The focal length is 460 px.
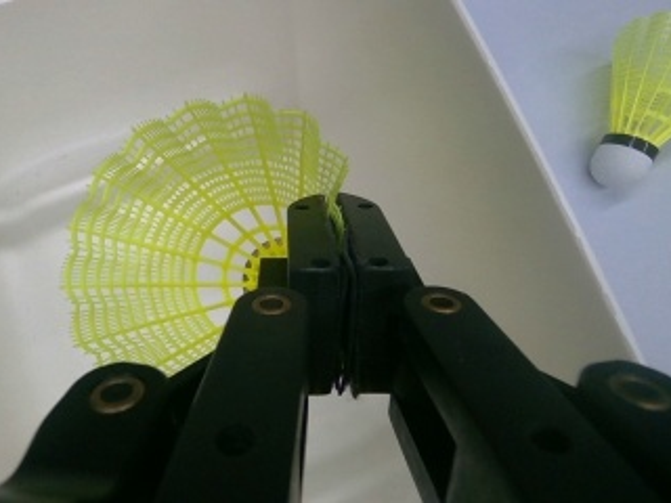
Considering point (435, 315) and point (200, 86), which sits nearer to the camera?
point (435, 315)

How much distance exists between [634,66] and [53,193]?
301 mm

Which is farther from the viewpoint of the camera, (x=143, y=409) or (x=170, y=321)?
(x=170, y=321)

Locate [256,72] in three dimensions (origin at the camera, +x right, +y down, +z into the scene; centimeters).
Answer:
(-4.1, -9.2, 23.0)

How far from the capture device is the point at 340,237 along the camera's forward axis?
0.346 feet

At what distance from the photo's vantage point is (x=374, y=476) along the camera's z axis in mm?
214

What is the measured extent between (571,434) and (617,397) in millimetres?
14

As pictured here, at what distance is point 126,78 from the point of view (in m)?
0.20

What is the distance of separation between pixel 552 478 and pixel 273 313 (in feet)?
0.15

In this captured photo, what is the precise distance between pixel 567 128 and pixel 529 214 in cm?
5.9

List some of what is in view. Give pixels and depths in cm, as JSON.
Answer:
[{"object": "yellow shuttlecock", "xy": [189, 242], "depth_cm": 16.1}]

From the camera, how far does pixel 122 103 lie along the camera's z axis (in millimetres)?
212

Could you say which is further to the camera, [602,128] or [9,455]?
[602,128]

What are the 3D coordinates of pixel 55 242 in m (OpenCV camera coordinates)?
(-0.137, -0.005, 0.212)

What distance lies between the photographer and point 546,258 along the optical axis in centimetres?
25.2

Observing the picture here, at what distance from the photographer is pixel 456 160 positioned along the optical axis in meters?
0.26

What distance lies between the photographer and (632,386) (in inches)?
2.60

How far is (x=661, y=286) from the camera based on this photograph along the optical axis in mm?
259
